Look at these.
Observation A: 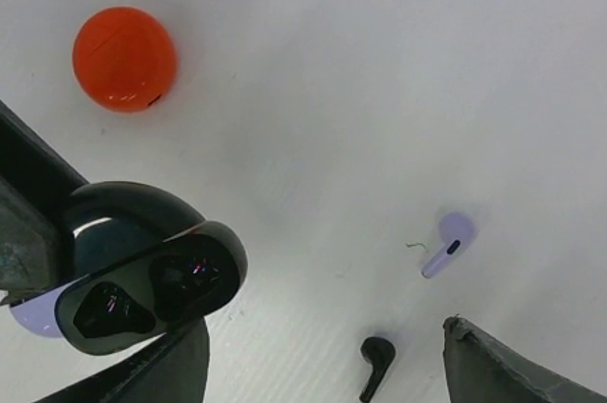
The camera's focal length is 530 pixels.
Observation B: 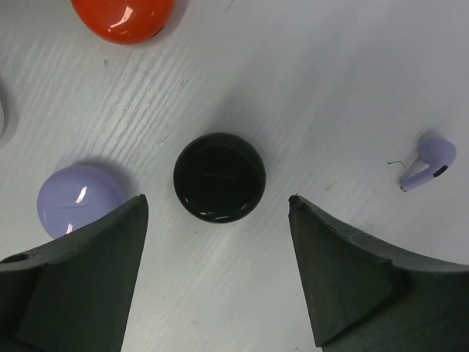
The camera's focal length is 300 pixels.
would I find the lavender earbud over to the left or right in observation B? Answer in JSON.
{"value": "right"}
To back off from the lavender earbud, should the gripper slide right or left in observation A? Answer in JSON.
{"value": "left"}
